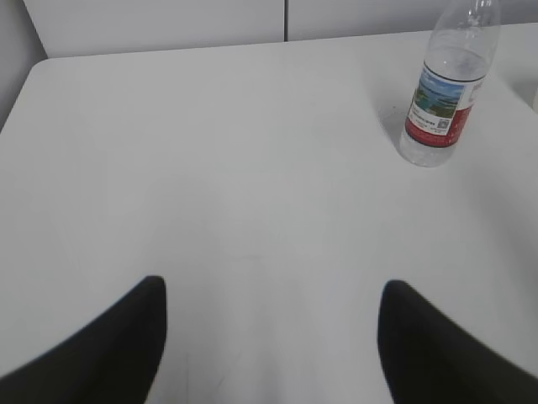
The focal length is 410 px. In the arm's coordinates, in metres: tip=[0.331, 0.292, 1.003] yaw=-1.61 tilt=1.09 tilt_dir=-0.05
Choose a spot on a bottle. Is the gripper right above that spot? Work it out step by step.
Bottle: at (444, 93)
Where the gripper would land: below the picture
Error right in the picture ≈ 0.174 m
Error up in the picture ≈ 0.305 m
Picture right, in the arm's axes = (cos(yaw), sin(yaw)) = (cos(-1.61), sin(-1.61)) = (-0.039, -0.999)
Picture up, in the arm's axes = (-sin(yaw), cos(yaw)) = (0.999, -0.039)
Move = error right * picture right + error up * picture up = 0.174 * (-0.039, -0.999) + 0.305 * (0.999, -0.039) = (0.298, -0.186) m
Goal = tip + move = (0.331, 0.292) + (0.298, -0.186) = (0.629, 0.106) m
Length of the move = sqrt(0.298^2 + (-0.186)^2) = 0.351 m
Lined up (within 0.02 m)? 0.351 >= 0.02, so no
